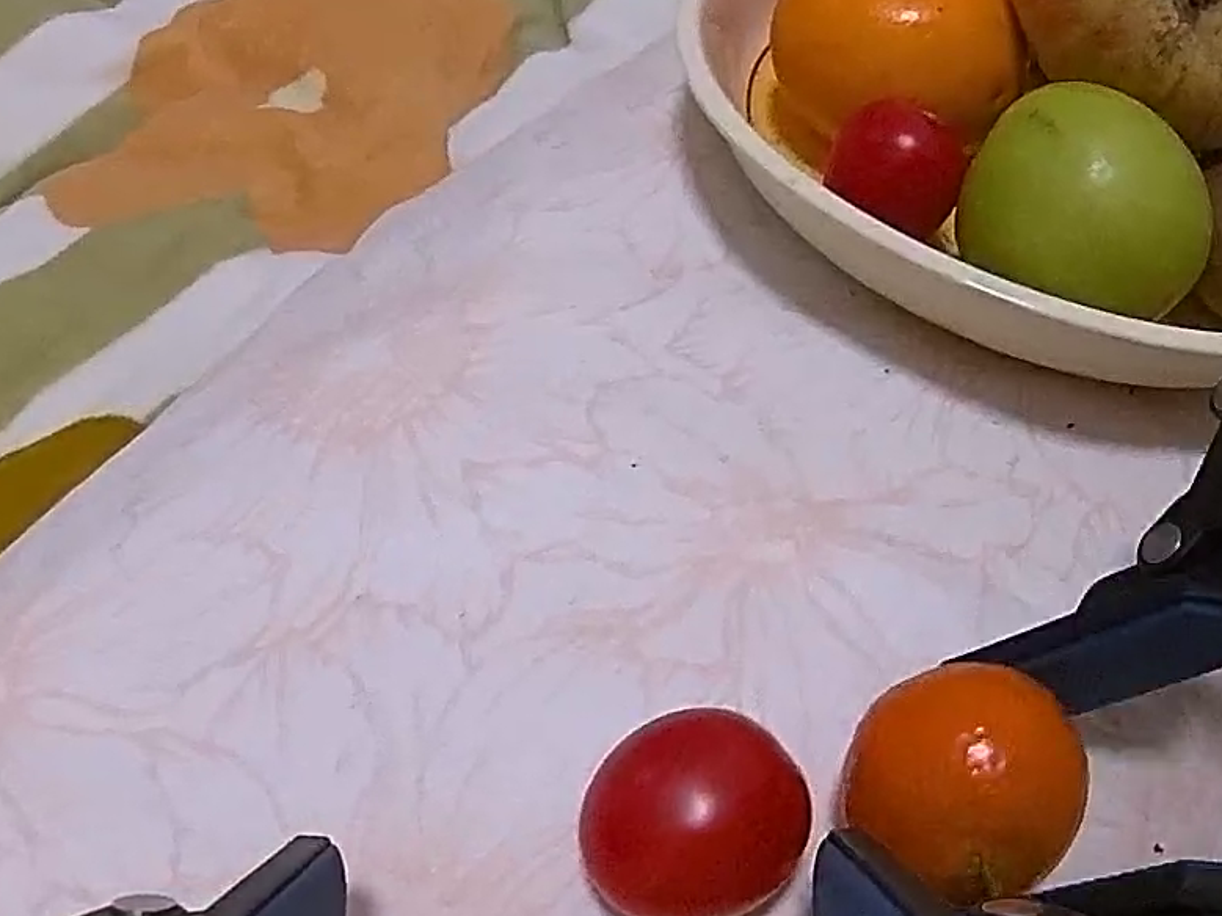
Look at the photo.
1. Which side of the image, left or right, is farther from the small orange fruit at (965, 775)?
left
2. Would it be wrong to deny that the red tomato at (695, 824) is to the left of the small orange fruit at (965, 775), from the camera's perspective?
yes
